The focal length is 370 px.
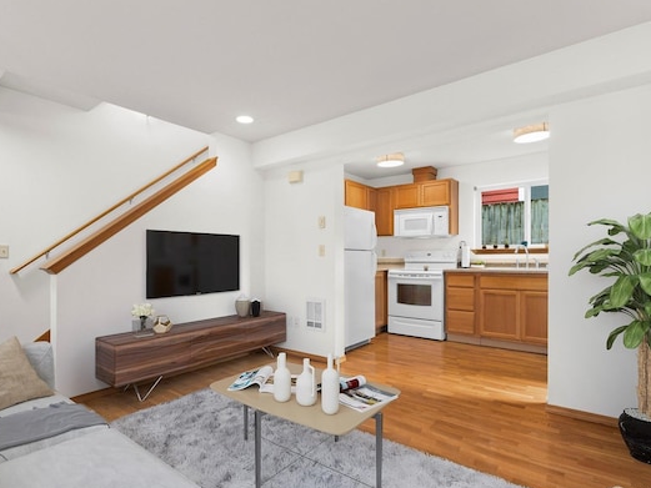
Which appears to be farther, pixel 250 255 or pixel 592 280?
pixel 250 255

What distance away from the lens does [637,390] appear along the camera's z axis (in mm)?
2355

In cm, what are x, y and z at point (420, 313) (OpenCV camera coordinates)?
(132, 99, 529)

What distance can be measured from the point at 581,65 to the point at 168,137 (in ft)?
13.5

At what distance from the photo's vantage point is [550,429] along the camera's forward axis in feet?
8.50

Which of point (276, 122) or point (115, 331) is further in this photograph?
point (276, 122)

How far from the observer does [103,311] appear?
3.06 m

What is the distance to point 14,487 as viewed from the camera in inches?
47.2

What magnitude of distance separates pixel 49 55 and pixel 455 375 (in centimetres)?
425

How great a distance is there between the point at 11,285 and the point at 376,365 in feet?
12.0

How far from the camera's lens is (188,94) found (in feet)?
10.0

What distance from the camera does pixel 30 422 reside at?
1.69 metres

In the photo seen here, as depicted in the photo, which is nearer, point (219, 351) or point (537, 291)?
point (219, 351)

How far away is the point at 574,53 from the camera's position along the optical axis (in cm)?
258

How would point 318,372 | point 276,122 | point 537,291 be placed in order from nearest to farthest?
point 318,372, point 276,122, point 537,291

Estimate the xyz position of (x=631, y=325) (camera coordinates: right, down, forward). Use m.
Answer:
(1.75, 0.47, 2.24)

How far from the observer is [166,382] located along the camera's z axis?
11.0 ft

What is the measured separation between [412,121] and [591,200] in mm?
1422

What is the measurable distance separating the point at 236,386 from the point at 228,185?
8.90 feet

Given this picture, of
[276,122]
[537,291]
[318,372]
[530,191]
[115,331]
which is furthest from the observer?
[530,191]

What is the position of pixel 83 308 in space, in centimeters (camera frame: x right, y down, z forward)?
(-202, 54, 293)

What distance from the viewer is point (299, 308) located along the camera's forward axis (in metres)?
4.34

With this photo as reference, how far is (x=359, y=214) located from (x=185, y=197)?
2.16 meters
